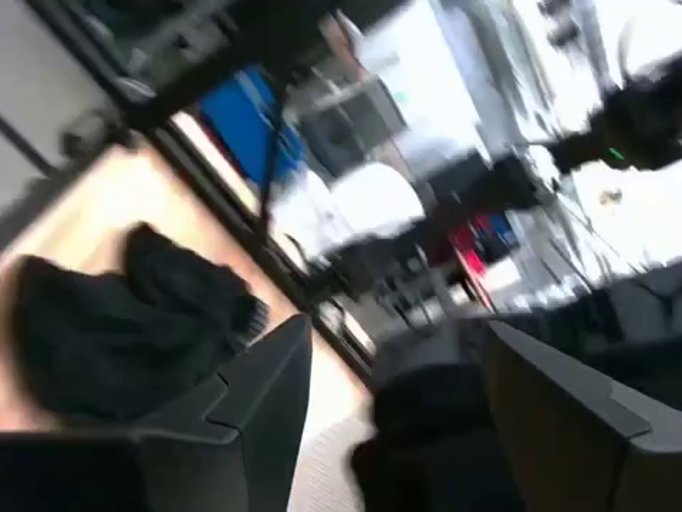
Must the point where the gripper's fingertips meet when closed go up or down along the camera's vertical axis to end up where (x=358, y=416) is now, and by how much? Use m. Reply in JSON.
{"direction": "down", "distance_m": 0.242}

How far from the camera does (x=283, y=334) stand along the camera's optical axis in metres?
0.09

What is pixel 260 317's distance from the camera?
0.52 metres

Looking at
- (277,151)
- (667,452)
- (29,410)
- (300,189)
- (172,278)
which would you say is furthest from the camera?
(300,189)

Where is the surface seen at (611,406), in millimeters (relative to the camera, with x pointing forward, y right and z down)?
(65, 39, 22)

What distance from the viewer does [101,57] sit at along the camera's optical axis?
1.832ft

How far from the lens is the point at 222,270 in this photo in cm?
51.0

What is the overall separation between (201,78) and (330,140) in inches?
127.14

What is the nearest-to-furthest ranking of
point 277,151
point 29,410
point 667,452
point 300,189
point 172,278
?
point 667,452
point 29,410
point 172,278
point 277,151
point 300,189

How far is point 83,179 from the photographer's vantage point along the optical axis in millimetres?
441

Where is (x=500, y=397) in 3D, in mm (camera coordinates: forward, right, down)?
(93, 33, 29)

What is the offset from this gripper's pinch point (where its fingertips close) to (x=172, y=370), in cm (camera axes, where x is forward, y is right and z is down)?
(25.3, -14.5, 7.0)

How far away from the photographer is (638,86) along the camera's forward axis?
0.34m

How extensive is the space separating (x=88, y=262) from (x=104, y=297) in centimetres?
5.3

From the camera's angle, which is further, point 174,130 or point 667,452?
point 174,130

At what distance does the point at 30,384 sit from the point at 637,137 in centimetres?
46.6

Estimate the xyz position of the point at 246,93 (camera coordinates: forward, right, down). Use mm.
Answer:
(1955, -396, -685)

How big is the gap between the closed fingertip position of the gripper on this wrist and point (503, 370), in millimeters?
26

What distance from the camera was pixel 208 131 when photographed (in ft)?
6.70

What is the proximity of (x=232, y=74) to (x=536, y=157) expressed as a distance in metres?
0.39

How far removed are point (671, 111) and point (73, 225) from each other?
480 mm

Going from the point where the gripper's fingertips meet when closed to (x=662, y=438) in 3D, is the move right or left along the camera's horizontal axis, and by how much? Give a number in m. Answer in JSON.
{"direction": "right", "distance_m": 0.026}

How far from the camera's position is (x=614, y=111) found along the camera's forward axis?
0.37 metres

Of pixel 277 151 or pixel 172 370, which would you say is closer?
pixel 172 370

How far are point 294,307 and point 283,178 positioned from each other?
4.836 feet

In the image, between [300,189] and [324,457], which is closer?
[324,457]

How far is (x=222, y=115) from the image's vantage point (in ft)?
6.56
